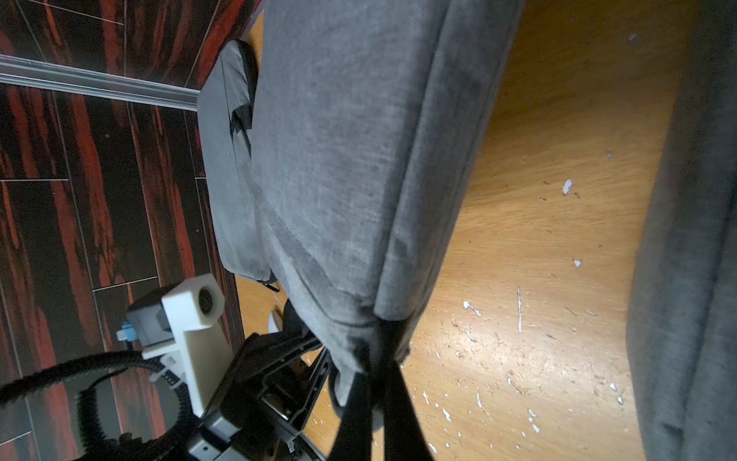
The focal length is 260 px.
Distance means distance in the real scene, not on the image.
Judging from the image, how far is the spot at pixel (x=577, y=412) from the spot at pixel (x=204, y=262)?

834 mm

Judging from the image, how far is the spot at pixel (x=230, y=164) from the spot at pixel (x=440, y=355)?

481 mm

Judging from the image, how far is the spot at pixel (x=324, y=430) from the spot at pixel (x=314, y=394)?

305 mm

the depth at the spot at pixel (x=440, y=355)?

246 mm

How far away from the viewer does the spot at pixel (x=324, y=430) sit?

436 mm

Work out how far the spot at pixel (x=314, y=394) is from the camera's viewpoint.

203 mm

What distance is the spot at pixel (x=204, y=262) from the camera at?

741 mm

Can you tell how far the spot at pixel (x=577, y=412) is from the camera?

173 mm

